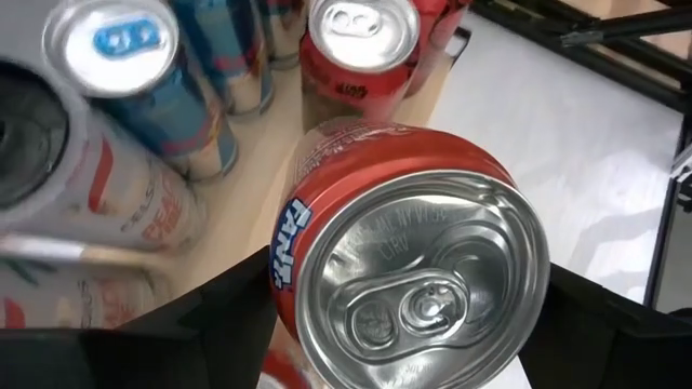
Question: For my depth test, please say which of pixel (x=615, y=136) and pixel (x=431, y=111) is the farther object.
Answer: Pixel (x=615, y=136) is further.

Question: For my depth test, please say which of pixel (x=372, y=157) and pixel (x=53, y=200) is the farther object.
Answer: Pixel (x=53, y=200) is further.

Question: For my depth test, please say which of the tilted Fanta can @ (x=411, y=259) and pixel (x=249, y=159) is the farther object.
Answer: Pixel (x=249, y=159) is further.

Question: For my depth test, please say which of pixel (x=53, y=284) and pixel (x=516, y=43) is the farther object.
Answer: Pixel (x=516, y=43) is further.

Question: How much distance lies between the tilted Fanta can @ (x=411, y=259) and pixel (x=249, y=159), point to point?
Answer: approx 223 millimetres

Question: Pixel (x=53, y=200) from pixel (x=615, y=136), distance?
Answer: They're about 609 millimetres apart.

